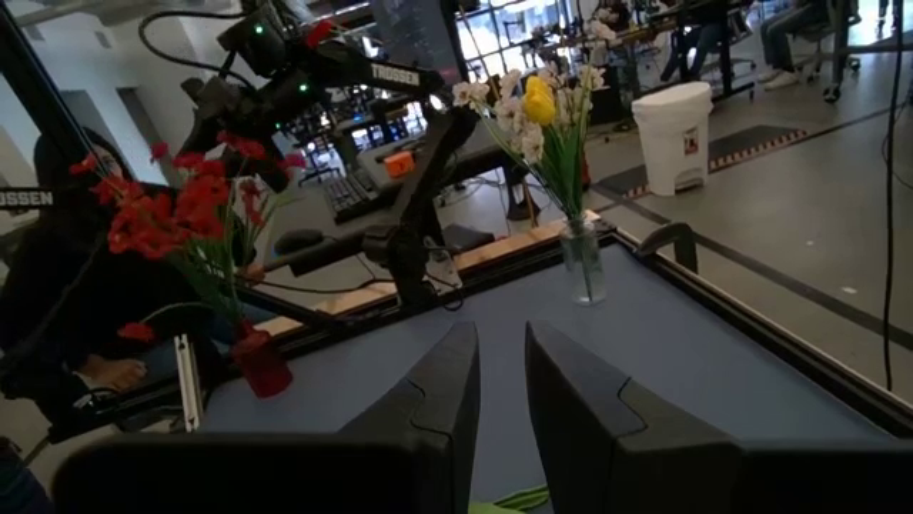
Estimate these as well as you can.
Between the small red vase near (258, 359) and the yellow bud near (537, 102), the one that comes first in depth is the yellow bud.
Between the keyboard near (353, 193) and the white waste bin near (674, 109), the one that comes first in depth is the keyboard.
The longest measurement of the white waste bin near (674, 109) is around 62.8 cm.
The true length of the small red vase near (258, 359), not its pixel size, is 11.3 cm.
